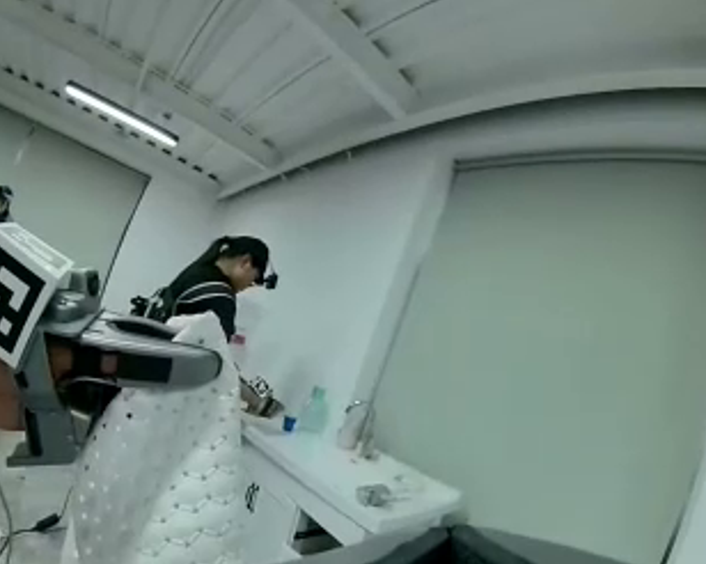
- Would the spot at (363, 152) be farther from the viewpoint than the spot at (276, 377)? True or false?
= true
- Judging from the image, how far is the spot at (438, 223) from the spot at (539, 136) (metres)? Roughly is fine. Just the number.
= 0.7
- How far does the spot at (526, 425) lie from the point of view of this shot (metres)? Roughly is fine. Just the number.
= 1.2
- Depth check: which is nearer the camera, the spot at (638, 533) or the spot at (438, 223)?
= spot at (638, 533)
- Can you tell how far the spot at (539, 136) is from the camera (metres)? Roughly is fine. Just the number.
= 1.5
